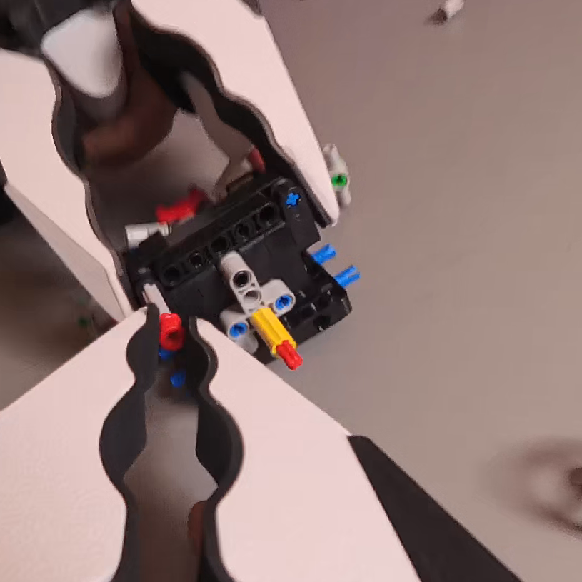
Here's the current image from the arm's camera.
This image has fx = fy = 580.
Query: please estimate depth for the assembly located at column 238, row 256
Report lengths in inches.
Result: About 6.6 inches from the camera.
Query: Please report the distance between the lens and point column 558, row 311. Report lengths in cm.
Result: It's about 18.2 centimetres away.
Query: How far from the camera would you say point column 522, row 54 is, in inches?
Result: Approximately 10.5 inches.
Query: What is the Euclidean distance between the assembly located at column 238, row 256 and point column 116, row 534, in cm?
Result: 10.7 centimetres
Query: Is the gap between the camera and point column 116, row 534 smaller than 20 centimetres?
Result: yes
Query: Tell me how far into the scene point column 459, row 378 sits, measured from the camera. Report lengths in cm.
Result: Depth: 17.5 centimetres.
